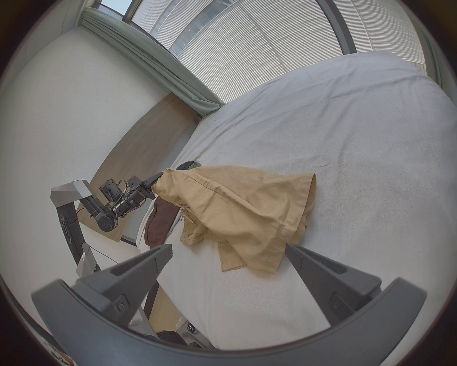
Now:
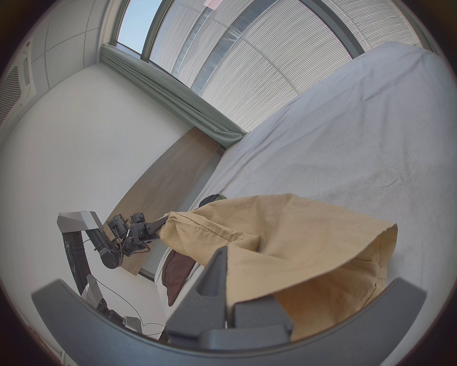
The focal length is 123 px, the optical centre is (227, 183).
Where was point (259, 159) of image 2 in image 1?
[231, 132]
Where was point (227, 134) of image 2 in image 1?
[205, 103]
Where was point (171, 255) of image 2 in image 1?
[152, 216]
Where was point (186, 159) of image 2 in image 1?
[162, 126]
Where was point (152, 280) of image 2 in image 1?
[133, 244]
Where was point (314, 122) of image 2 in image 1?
[283, 107]
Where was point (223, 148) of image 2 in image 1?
[200, 117]
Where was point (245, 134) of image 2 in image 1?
[223, 104]
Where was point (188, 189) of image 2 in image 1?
[164, 156]
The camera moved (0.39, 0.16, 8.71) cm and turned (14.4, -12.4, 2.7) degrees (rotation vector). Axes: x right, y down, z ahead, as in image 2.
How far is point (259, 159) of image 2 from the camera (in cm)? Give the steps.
Same point in image 1: (231, 132)
Lens distortion: small
Corrected for the turn = (231, 132) rotated by (-14.4, 12.4, -2.7) degrees = (256, 164)
Parallax in y = 164 − 159 = 5 px, too small to triangulate
Estimated depth ≈ 56.5 cm
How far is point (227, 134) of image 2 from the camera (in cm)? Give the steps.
Same point in image 1: (205, 103)
Lens distortion: too large to triangulate
Estimated depth ≈ 123.7 cm
